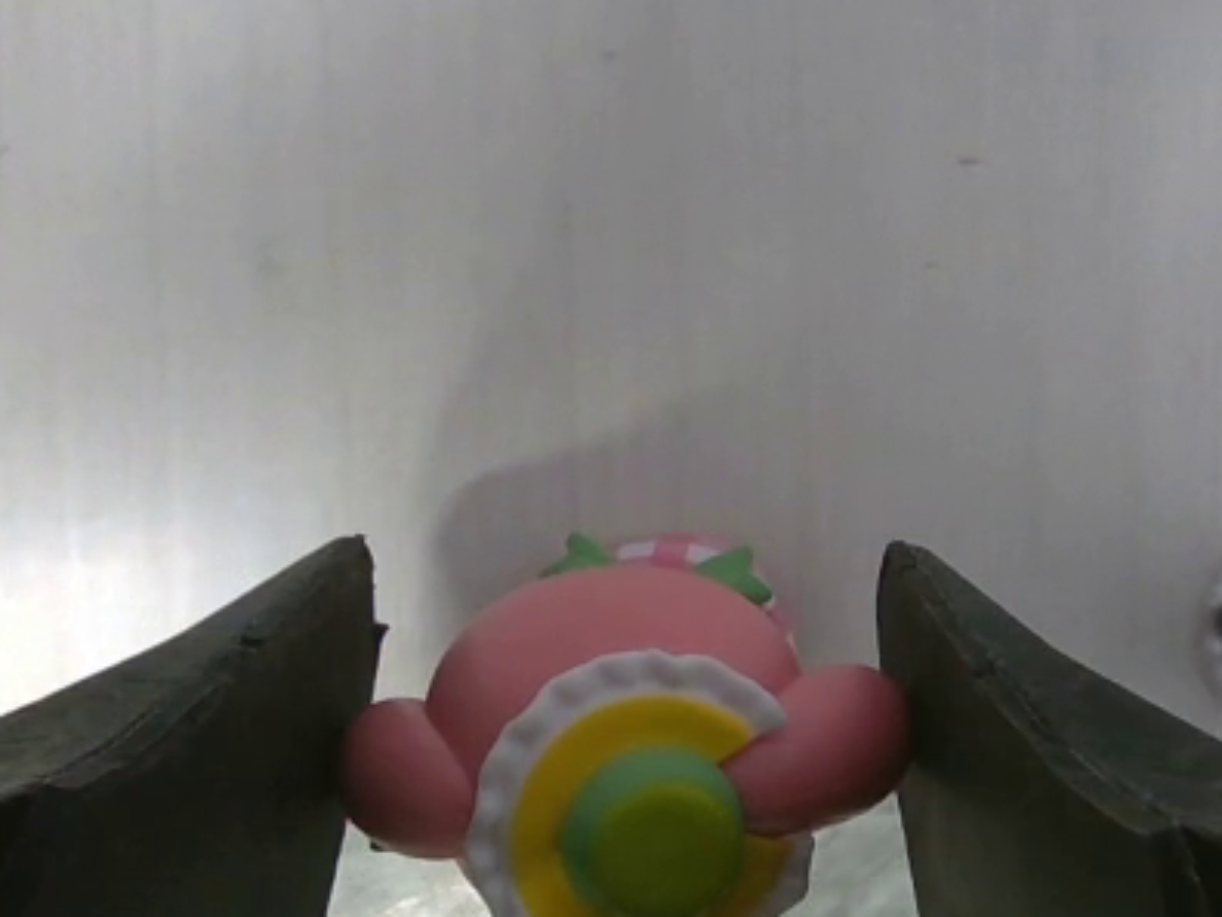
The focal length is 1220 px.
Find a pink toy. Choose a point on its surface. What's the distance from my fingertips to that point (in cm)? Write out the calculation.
Where the fingertips would meet: pixel (627, 576), depth ≈ 14.9 cm
Pink toy: pixel (624, 754), depth ≈ 11.3 cm
Ahead = object depth - fingertip depth = 11.3 - 14.9 = -3.6 cm
Right of the fingertips ≈ 0.1 cm
Down from the fingertips ≈ 1.2 cm
Distance = √(ahead² + right² + down²) = √((-3.6)² + 0.1² + 1.2²) = 3.8 cm
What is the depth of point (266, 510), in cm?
16.5
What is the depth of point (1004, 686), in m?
0.097
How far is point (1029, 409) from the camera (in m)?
0.164
